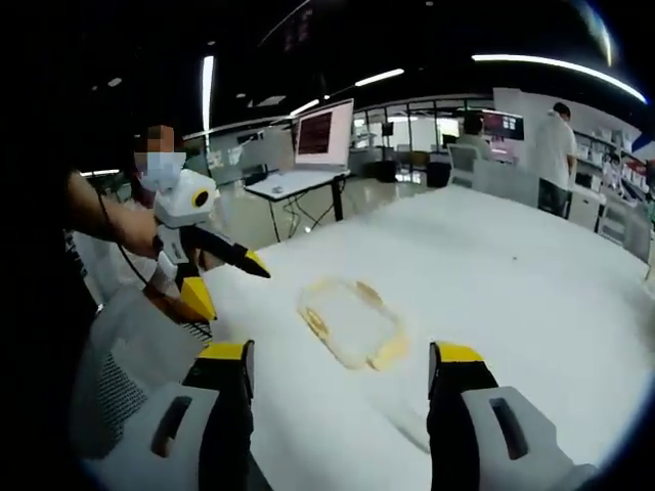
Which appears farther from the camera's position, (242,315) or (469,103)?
(469,103)

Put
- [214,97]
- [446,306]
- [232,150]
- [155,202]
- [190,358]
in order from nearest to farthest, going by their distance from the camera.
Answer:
[155,202] → [190,358] → [446,306] → [214,97] → [232,150]

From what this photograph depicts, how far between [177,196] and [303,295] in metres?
0.265

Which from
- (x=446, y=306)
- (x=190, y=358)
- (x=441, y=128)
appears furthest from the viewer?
(x=441, y=128)

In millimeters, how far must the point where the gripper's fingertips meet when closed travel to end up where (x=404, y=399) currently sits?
145

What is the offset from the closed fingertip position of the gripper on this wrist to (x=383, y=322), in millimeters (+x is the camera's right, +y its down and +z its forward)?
(59, 54, 175)

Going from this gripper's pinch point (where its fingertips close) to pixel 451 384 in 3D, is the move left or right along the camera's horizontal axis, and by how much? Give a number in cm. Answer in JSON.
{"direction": "right", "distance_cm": 3.3}

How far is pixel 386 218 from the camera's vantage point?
0.673m

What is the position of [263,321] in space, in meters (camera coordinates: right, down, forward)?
(-0.119, 0.120, 0.329)

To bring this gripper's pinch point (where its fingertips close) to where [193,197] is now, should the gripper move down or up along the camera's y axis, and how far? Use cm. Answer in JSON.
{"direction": "up", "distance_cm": 11.6}

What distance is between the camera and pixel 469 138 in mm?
1867

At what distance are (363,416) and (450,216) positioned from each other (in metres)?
0.650

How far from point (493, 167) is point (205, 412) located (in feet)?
4.959

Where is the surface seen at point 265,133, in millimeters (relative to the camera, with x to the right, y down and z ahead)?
(-1823, -3003, 4868)

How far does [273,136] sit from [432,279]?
18.753 feet

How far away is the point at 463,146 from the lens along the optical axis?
6.014ft

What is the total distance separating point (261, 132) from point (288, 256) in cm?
559.4

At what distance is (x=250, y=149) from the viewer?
15.944 ft

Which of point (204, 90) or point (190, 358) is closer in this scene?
point (190, 358)

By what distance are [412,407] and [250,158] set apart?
227.99 inches

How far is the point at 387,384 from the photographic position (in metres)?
0.213

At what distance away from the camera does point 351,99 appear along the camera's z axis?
560 mm

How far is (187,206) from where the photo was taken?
0.213m

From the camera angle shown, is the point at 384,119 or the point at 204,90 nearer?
the point at 204,90

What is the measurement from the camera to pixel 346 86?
14.127 feet

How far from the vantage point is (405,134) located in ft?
15.399

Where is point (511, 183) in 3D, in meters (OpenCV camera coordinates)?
(1.066, -0.397, 0.956)
